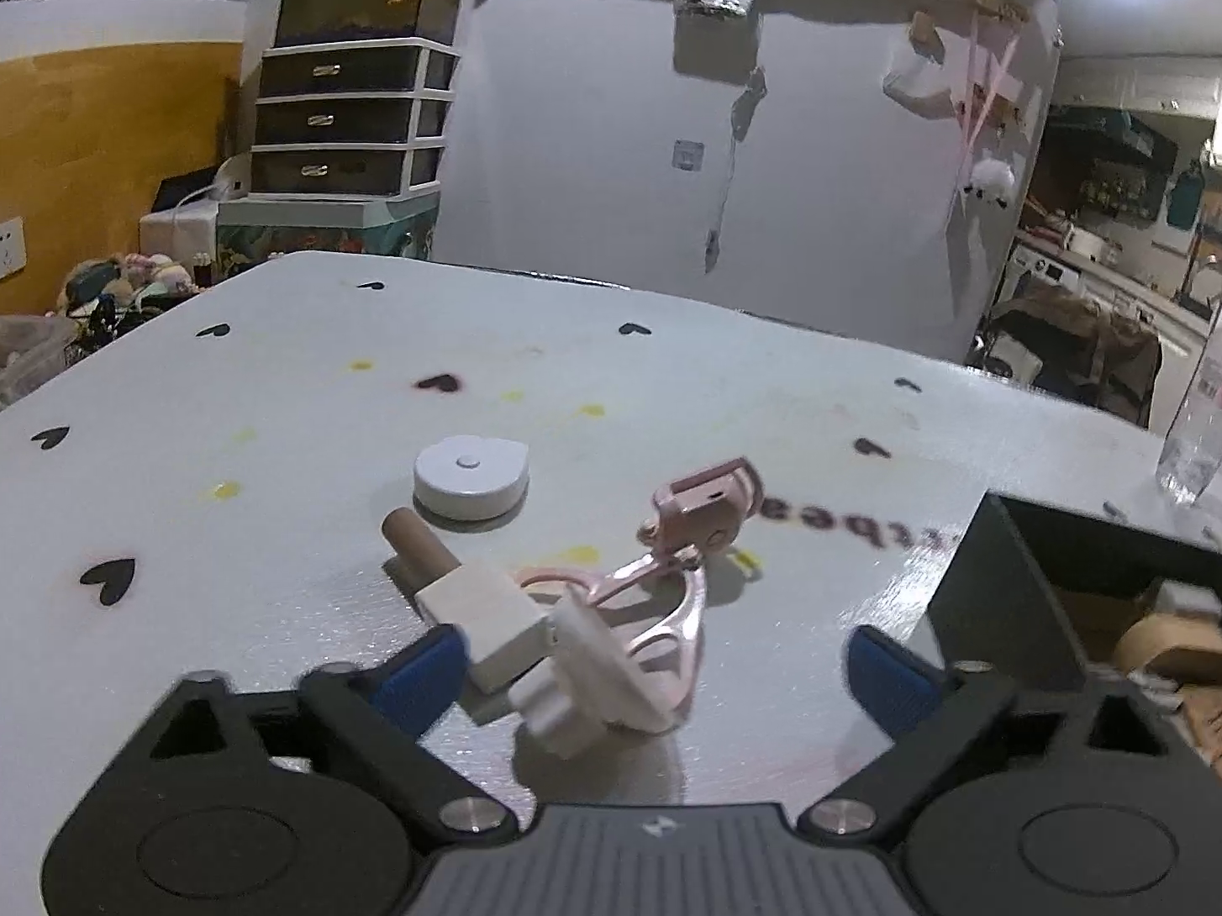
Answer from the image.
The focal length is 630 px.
A gripper closing on the white round puck needs an opening of about 2.1 inches.
Looking at the fish tank and the brown cylinder, the camera sits closer to the brown cylinder.
The black box appears at a camera distance of 8.9 inches.
Between the white round puck and the pink-and-white clip-like holder, the lens is nearest to the pink-and-white clip-like holder.
In the real scene, the brown cylinder seen at [421, 545] and the fish tank seen at [368, 2] are separated by 41.5 inches, point to point.
